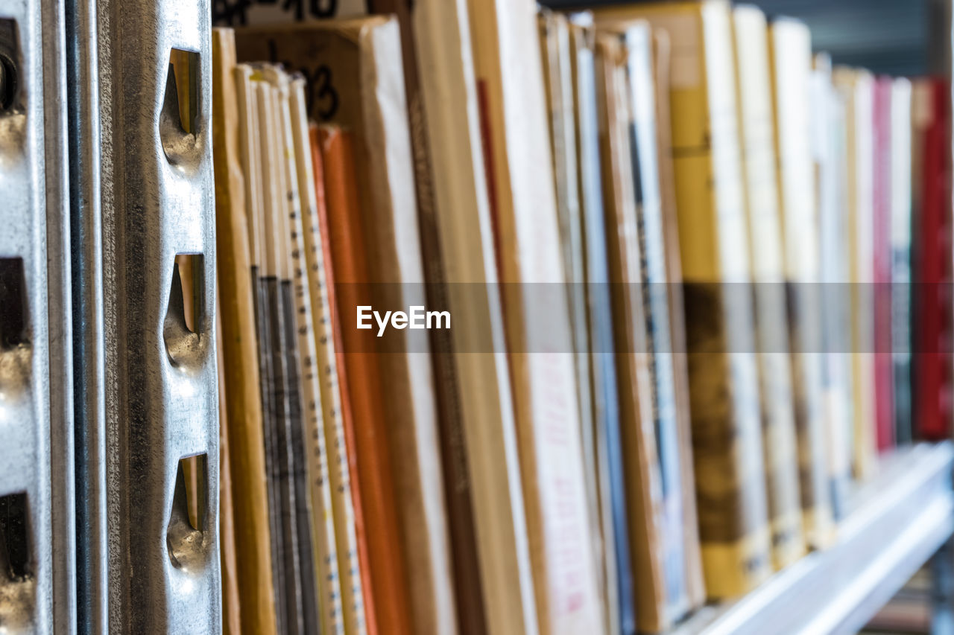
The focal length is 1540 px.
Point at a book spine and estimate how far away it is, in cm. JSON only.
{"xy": [600, 349], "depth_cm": 57.6}
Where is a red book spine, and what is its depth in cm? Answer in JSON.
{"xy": [883, 269], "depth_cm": 91.0}
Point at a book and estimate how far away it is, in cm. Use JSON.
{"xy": [571, 237], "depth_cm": 55.9}
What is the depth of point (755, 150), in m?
0.691
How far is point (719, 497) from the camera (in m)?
0.660
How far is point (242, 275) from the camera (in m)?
0.438
